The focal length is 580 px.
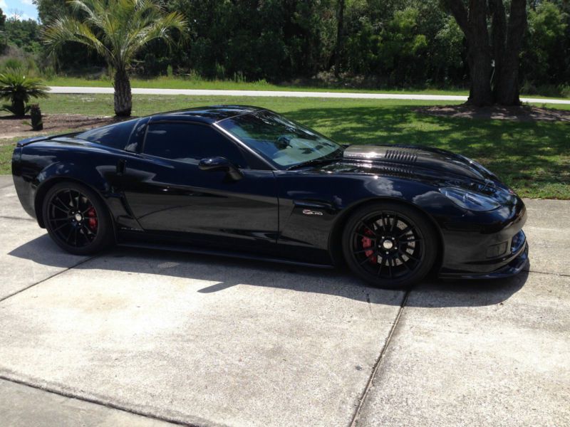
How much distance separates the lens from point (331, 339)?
3668 mm

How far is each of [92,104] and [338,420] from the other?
1861 centimetres

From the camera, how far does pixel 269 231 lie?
4.60 m

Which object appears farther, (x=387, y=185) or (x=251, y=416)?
(x=387, y=185)

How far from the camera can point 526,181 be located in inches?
299

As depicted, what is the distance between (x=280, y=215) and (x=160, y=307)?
114cm

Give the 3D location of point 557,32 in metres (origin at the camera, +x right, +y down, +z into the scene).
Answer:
(18.30, -12.18, 39.00)

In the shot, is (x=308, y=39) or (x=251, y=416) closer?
(x=251, y=416)

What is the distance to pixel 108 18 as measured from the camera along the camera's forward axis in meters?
14.9

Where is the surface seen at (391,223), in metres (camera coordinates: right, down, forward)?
(0.78, 0.08, 4.23)

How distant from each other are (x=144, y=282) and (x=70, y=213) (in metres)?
1.20

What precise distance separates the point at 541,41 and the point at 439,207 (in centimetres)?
3953

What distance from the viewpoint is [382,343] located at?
358cm

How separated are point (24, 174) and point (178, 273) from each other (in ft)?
6.16

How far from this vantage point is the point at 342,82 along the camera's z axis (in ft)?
127

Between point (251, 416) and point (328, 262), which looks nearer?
point (251, 416)

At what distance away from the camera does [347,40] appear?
40969 millimetres

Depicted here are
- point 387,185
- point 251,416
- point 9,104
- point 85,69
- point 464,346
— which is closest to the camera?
point 251,416

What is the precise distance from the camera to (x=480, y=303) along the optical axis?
4.07 m

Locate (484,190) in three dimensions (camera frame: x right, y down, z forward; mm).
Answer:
(1527, -178, 4453)

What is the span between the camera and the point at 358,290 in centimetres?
436

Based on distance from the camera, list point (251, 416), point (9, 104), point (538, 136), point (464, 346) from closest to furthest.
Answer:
1. point (251, 416)
2. point (464, 346)
3. point (538, 136)
4. point (9, 104)

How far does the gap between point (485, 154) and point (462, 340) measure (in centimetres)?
650
